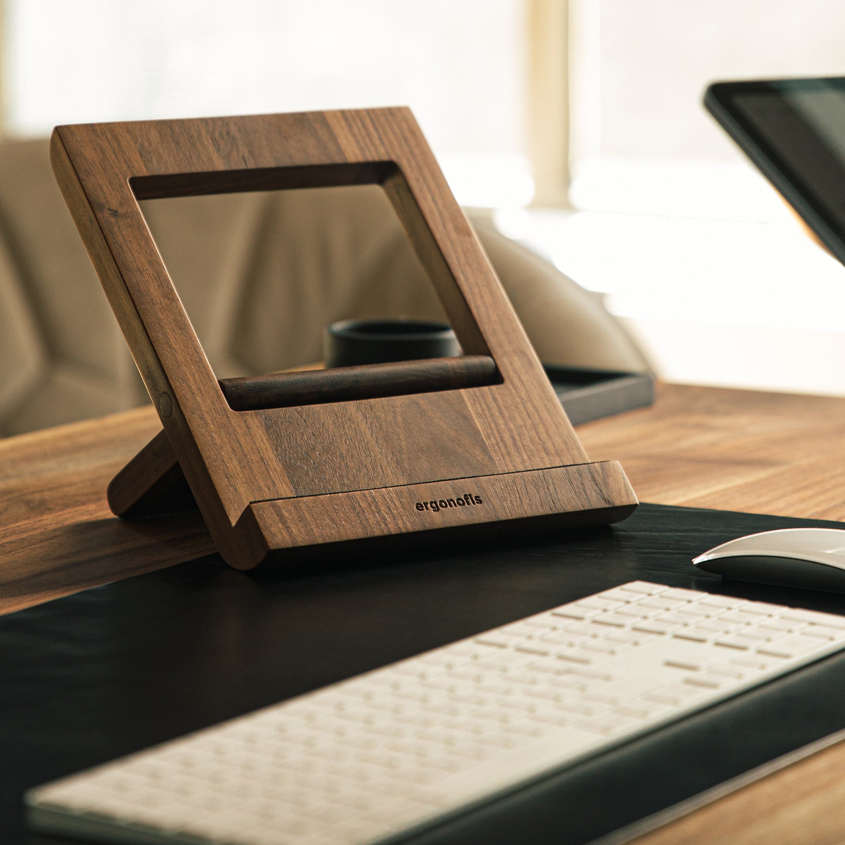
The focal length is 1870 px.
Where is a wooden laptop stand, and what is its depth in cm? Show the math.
Position in the image: (333, 416)
Edge pixels: (55, 129), (608, 522)
Apparent span = sqrt((608 - 55)^2 + (522 - 129)^2) = 678 px
True span ≈ 32.2 cm
Depth = focal length * true span / apparent span = 1870 * 32.2 / 678 = 88.8 cm
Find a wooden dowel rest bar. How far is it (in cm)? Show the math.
Position in the image: (359, 383)
Edge pixels: (225, 395), (496, 370)
Apparent span = sqrt((496 - 225)^2 + (395 - 370)^2) = 272 px
True span ≈ 13.1 cm
Depth = focal length * true span / apparent span = 1870 * 13.1 / 272 = 90.1 cm
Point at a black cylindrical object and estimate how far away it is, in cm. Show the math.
Position in the image: (387, 341)
Edge pixels: (323, 343), (456, 340)
Apparent span = sqrt((456 - 323)^2 + (343 - 340)^2) = 133 px
True span ≈ 7.6 cm
Depth = focal length * true span / apparent span = 1870 * 7.6 / 133 = 106.9 cm
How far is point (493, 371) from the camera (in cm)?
93.2
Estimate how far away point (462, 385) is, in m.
0.93
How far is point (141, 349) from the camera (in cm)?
86.2
